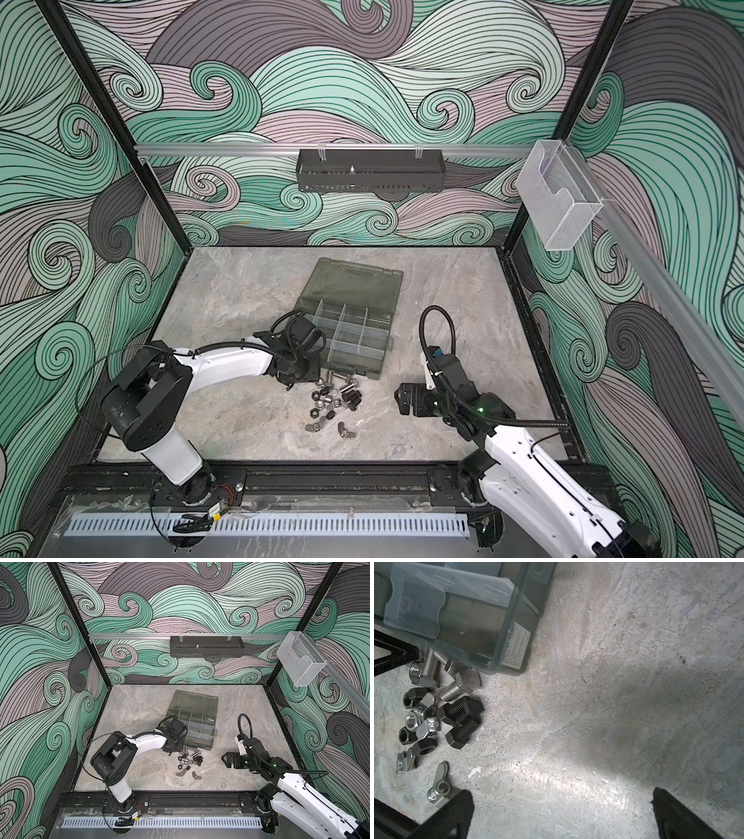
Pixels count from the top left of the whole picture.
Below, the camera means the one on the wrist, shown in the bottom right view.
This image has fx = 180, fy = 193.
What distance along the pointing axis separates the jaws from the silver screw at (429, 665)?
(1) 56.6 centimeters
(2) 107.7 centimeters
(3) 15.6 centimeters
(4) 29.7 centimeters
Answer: 3
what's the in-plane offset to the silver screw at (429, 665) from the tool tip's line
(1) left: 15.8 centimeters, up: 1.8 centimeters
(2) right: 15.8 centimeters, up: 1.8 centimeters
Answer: 1
